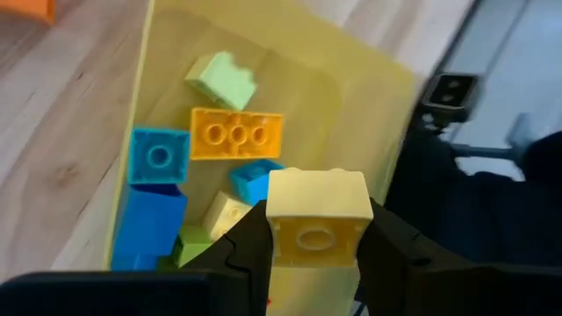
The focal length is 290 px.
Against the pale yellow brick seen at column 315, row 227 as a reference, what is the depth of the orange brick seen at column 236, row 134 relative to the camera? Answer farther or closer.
Farther
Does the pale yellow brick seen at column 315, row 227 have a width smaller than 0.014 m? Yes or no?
No
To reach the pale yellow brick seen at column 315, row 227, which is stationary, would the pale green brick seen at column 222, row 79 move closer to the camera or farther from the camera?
Closer
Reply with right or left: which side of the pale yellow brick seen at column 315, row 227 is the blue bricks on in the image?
Left
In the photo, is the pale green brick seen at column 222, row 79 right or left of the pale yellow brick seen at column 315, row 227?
Left
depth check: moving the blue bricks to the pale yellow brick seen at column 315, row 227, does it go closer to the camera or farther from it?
Closer
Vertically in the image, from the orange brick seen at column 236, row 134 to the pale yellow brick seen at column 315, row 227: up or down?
Down
